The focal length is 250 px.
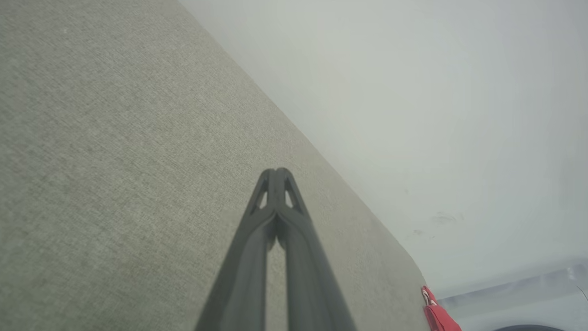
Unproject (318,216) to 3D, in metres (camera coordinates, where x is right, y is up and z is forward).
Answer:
(0.034, -0.069, 0.333)

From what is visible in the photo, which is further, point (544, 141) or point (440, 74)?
point (544, 141)

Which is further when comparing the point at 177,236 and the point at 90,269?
the point at 177,236

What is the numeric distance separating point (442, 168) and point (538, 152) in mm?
257

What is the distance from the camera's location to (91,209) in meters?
0.14

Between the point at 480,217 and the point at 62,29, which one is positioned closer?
the point at 62,29

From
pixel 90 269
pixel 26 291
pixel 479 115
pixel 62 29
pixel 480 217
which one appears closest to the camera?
pixel 26 291

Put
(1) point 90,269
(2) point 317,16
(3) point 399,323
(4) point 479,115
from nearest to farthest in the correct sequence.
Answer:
(1) point 90,269, (3) point 399,323, (2) point 317,16, (4) point 479,115

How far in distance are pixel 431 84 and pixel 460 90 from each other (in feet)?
0.25

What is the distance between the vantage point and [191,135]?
0.23 meters

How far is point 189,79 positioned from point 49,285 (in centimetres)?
22.0

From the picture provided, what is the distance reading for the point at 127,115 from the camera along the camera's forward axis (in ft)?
0.61

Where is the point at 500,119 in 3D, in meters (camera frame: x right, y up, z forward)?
(0.533, 0.118, 0.620)

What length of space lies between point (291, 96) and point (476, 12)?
0.43 metres

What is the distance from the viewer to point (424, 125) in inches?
25.41

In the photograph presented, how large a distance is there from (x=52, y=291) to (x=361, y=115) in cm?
63.8

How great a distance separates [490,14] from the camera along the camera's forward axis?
0.49 m

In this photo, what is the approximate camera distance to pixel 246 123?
0.31 metres

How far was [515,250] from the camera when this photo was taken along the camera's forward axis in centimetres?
89.7

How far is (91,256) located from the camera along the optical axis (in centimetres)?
13.4

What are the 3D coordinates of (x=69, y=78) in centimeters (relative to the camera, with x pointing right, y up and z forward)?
(-16.4, 6.3, 16.4)

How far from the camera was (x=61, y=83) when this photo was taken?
158mm

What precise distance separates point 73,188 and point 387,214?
0.86 meters
